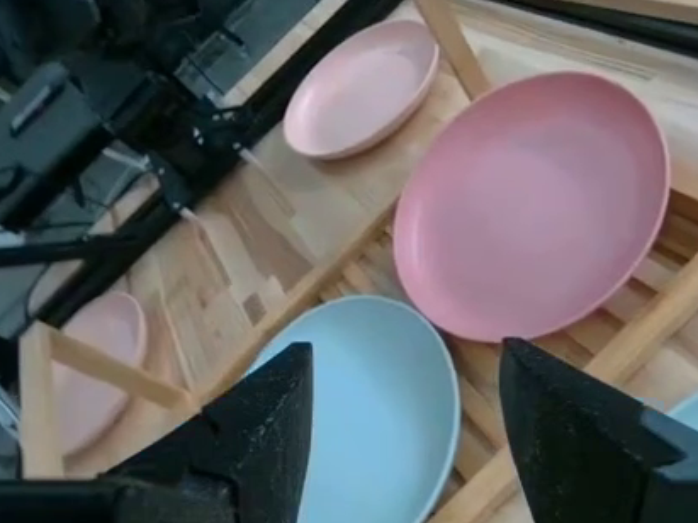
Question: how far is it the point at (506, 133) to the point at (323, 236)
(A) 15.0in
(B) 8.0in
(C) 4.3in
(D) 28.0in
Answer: B

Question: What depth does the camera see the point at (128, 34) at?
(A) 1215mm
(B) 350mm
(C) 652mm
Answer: B

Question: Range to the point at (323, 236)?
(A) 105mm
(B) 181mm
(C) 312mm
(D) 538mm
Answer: D

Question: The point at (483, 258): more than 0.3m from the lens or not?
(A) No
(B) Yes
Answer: B

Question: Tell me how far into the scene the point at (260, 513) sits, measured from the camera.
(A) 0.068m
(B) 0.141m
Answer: A

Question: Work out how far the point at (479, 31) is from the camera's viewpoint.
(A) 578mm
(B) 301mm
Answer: A

